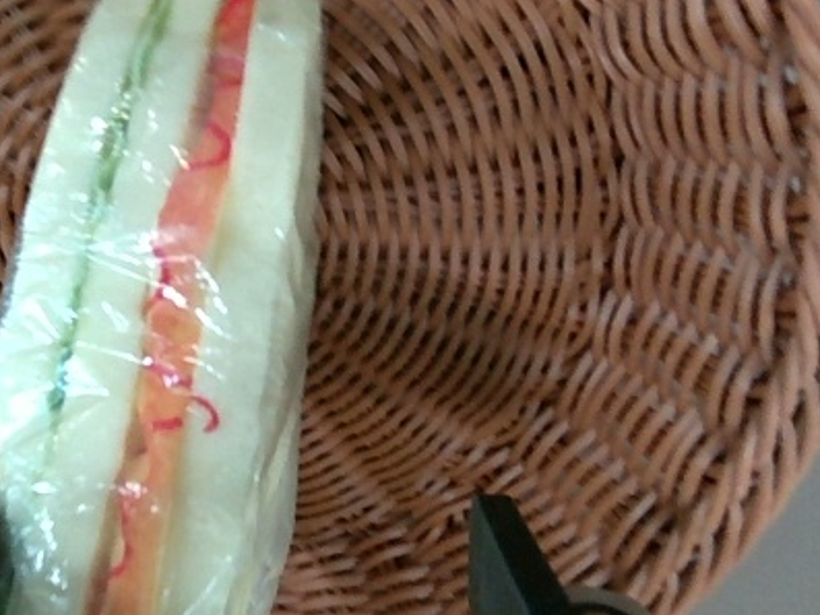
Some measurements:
Horizontally, the round woven wicker basket @ (564, 155) is offset from the gripper to the right.
The round woven wicker basket @ (564, 155) is at a depth of 0.191 m.
The distance between the lens and the round reddish-brown wicker basket @ (628, 155) is 0.188 m.
The end effector points straight at the round reddish-brown wicker basket @ (628, 155) after shifting 0.089 m to the right and 0.070 m up.
